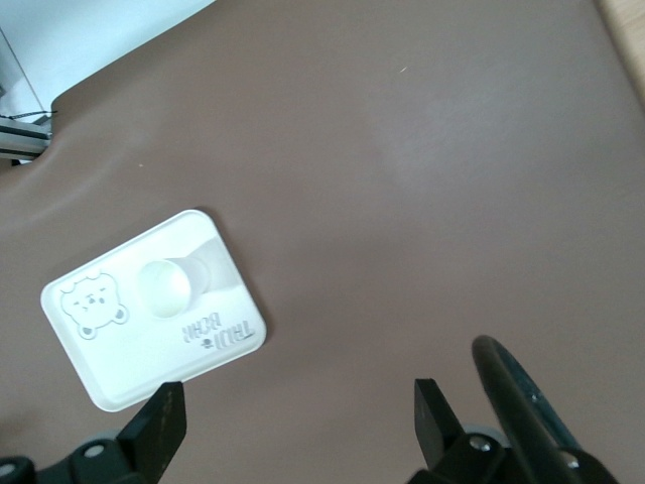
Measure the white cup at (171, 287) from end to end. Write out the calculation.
Physical size ≈ 10.9 cm
Endpoints: (139, 293), (209, 281)
Size in pixels = sqrt((209 - 139)^2 + (293 - 281)^2) = 71 px
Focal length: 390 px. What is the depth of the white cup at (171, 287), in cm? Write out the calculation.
Depth = focal length * physical size / size in pixels = 390 * 10.9 / 71 = 59.9 cm
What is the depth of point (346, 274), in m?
0.53
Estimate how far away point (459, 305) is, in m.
0.52
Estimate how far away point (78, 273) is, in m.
0.59
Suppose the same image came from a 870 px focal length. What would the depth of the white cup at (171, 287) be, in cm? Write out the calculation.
Depth = focal length * physical size / size in pixels = 870 * 10.9 / 71 = 133.6 cm
